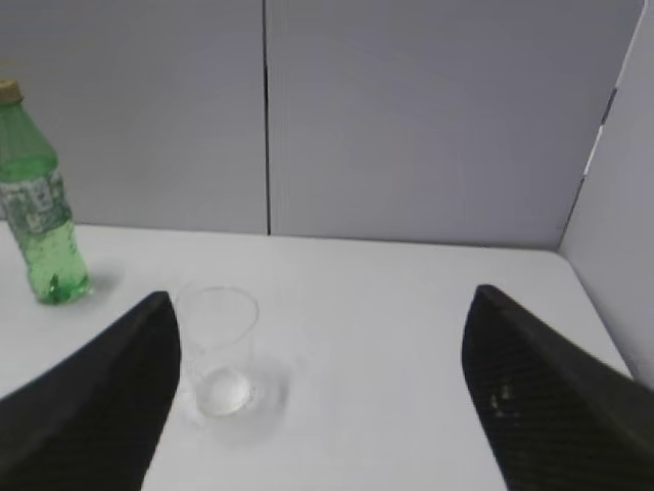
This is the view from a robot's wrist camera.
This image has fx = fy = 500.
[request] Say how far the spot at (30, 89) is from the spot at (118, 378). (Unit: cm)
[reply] 63.6 centimeters
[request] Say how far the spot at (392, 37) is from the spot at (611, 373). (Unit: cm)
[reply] 51.9 centimeters
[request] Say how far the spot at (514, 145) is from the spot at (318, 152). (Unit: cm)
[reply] 23.7 centimeters
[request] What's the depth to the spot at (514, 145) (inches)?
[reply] 23.9 inches
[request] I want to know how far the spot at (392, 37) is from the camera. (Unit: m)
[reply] 0.548 meters
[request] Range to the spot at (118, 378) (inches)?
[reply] 3.4 inches
